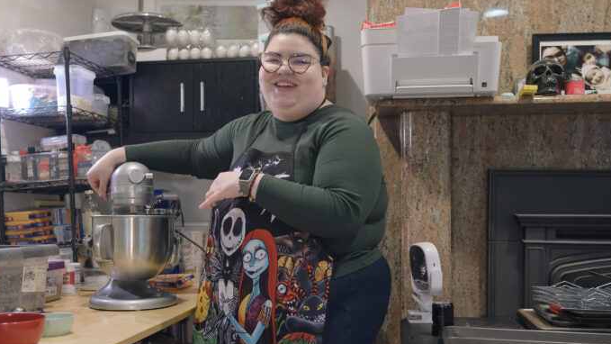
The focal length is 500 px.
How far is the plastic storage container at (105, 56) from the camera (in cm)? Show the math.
Edges: (64, 46), (137, 40)
Physical size ≈ 36.7 cm
Apparent size = √((137 - 64)² + (46 - 40)²) = 73 px
Depth = focal length × physical size / apparent size = 500 × 36.7 / 73 = 251.4 cm
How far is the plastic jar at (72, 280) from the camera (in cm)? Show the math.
Edges: (72, 261), (70, 295)
Physical size ≈ 13.1 cm
Apparent size = √((72 - 70)² + (295 - 261)²) = 34 px
Depth = focal length × physical size / apparent size = 500 × 13.1 / 34 = 192.6 cm
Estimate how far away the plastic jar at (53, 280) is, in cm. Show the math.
Edges: (56, 259), (52, 301)
Physical size ≈ 15.3 cm
Apparent size = √((56 - 52)² + (301 - 259)²) = 42 px
Depth = focal length × physical size / apparent size = 500 × 15.3 / 42 = 182.1 cm
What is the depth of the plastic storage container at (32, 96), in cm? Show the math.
Edges: (9, 97), (56, 97)
Physical size ≈ 21.8 cm
Apparent size = 56 - 9 = 47 px
Depth = focal length × physical size / apparent size = 500 × 21.8 / 47 = 231.9 cm
